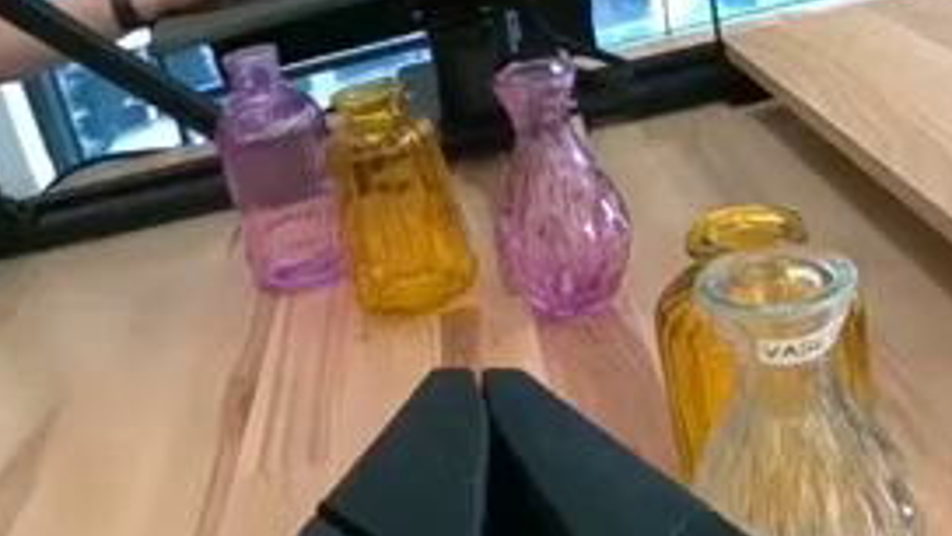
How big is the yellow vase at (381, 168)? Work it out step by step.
Physical size ≈ 11.4 cm
Edge pixels: (356, 85), (426, 309)
Size in the image = √((426 - 356)² + (309 - 85)²) = 235 px
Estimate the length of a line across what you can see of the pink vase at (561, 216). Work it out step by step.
Physical size ≈ 11.5 cm
Edge pixels: (561, 61), (561, 317)
Size in the image = 317 - 61 = 256 px
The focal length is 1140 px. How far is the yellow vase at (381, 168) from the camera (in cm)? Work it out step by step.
Depth = focal length × physical size / size in the image = 1140 × 11.4 / 235 = 55.3 cm
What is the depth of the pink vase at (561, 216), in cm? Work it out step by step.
Depth = focal length × physical size / size in the image = 1140 × 11.5 / 256 = 51.2 cm
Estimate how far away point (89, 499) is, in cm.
46.9
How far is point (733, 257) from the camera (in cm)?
28.9
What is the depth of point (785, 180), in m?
0.59
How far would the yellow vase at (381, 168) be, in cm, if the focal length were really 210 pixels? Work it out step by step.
Depth = focal length × physical size / size in the image = 210 × 11.4 / 235 = 10.2 cm
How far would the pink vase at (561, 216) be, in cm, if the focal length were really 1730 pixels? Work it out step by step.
Depth = focal length × physical size / size in the image = 1730 × 11.5 / 256 = 77.7 cm
